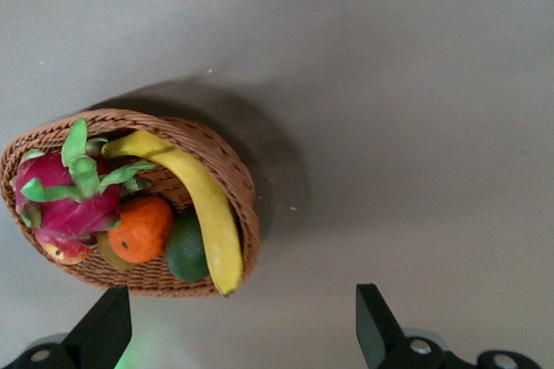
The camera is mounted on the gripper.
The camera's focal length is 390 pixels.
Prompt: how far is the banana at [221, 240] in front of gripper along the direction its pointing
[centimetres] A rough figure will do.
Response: The banana at [221, 240] is 20 centimetres ahead.

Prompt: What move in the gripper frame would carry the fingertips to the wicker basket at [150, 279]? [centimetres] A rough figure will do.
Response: Move 14 centimetres left, 14 centimetres down and 31 centimetres forward.

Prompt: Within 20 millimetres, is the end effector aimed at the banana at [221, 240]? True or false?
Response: False.

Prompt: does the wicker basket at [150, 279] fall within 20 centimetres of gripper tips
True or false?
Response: False.

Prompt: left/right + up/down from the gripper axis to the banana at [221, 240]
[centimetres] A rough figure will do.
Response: Aligning the claw with the banana at [221, 240] in gripper coordinates takes 3 centimetres left and 5 centimetres down.

